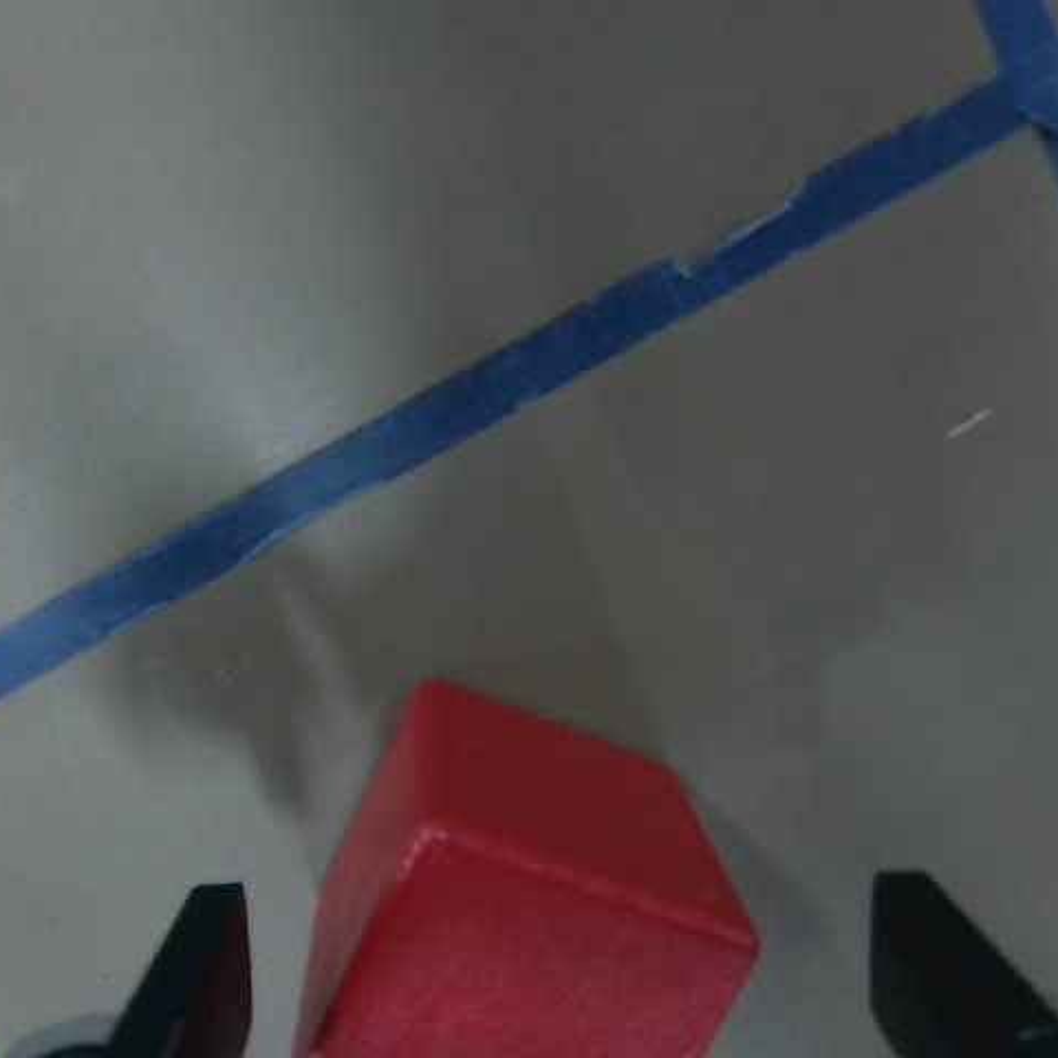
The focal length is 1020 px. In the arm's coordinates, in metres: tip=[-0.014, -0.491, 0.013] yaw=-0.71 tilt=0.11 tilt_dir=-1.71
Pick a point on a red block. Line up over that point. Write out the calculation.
Red block: at (527, 902)
Where the gripper would land: (552, 899)
Error right in the picture ≈ -0.007 m
Error up in the picture ≈ 0.018 m
Picture right, in the arm's axes = (cos(yaw), sin(yaw)) = (cos(-0.71), sin(-0.71)) = (0.758, -0.652)
Picture up, in the arm's axes = (-sin(yaw), cos(yaw)) = (0.652, 0.758)
Move = error right × picture right + error up × picture up = -0.007 × (0.758, -0.652) + 0.018 × (0.652, 0.758) = (0.006, 0.018) m
Goal = tip + move = (-0.014, -0.491) + (0.006, 0.018) = (-0.008, -0.473) m
Length of the move = √(0.006² + 0.018²) = 0.019 m
Lined up before the move (within 0.02 m)? 0.019 < 0.02, so yes
